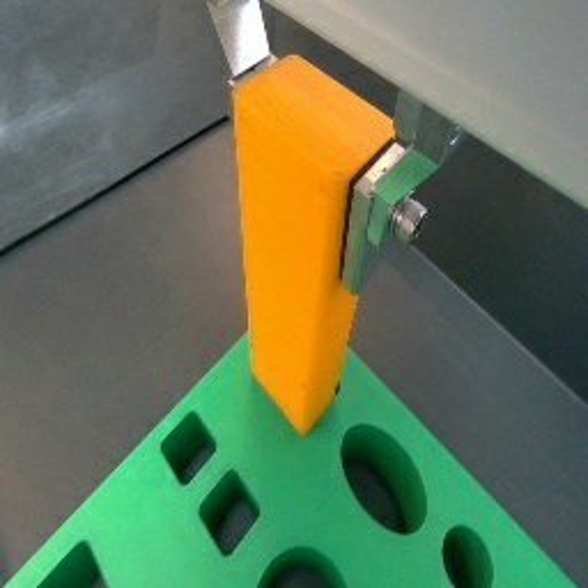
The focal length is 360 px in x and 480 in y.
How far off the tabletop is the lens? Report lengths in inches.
10.4
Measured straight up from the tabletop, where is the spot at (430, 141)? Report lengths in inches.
8.0
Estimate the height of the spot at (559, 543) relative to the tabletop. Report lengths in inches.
0.0
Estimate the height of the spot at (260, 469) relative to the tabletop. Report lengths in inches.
1.9
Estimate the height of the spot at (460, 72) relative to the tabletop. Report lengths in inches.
9.0
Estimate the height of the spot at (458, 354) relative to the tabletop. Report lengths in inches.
0.0
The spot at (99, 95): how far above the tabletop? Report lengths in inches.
2.0
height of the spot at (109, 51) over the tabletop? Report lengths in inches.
2.7
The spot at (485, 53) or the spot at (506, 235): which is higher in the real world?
spot at (485, 53)
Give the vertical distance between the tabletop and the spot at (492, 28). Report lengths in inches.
9.3
